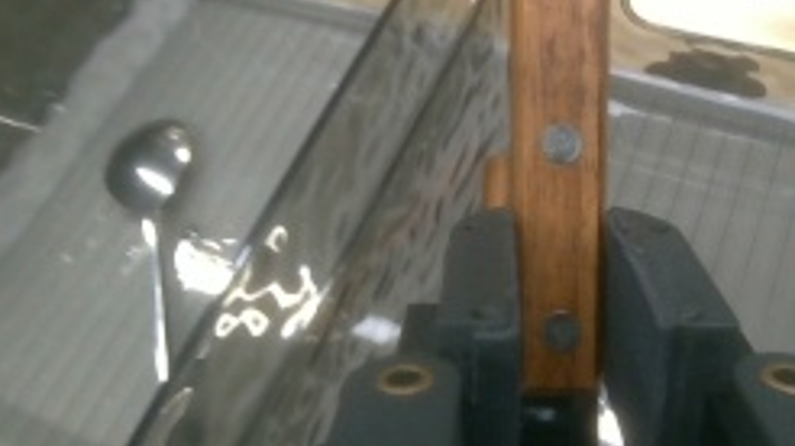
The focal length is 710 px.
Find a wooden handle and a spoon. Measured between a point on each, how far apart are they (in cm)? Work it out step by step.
Wooden handle: pixel (560, 50), depth ≈ 8.8 cm
Spoon: pixel (153, 156), depth ≈ 29.9 cm
Offset across the image ≈ 15.4 cm
Depth offset = 29.9 - 8.8 = 21.1 cm
Total distance = √(offset across the image² + depth offset²) = √(15.4² + 21.1²) = 26.1 cm
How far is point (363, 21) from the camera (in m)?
0.324
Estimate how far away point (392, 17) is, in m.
0.224
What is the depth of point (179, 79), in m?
0.321
